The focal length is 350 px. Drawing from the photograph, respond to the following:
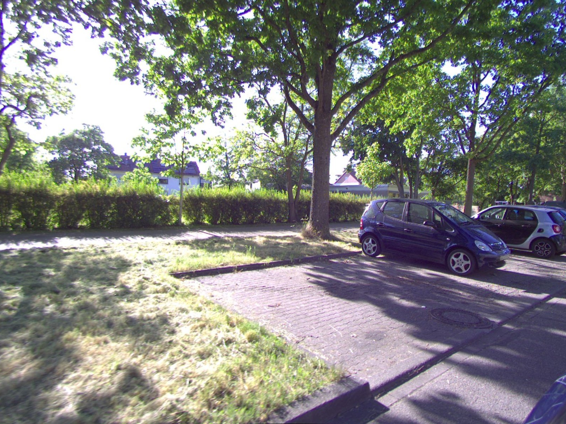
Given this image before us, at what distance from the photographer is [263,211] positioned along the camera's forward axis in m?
20.3

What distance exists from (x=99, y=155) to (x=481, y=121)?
1783 inches

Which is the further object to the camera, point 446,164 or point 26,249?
point 446,164

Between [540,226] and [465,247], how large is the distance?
4.92 meters

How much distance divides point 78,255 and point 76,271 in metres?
2.07

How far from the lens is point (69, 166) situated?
42377mm

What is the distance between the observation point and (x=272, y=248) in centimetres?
951

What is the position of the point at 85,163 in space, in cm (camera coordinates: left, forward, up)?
(2973, 5299, 701)

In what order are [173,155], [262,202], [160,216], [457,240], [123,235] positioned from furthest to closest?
[262,202] > [173,155] > [160,216] > [123,235] > [457,240]

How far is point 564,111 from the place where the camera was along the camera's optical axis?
24.0 m

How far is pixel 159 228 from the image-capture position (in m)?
15.1

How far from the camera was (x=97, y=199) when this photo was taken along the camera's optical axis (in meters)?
14.6

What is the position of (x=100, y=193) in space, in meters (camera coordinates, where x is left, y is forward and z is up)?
(7.54, 14.56, 0.74)

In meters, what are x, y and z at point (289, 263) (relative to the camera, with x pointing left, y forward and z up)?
(-0.14, 8.06, -1.13)

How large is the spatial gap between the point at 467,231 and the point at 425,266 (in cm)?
122

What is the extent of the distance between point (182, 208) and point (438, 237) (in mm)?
12657

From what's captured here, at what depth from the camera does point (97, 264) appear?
22.1 feet

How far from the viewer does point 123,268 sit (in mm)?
6411

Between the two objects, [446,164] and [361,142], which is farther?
[446,164]

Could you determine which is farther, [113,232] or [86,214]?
[86,214]

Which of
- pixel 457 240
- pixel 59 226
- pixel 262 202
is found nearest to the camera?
pixel 457 240

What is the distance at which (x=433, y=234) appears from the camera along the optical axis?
26.8ft

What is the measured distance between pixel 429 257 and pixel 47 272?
7.76 m
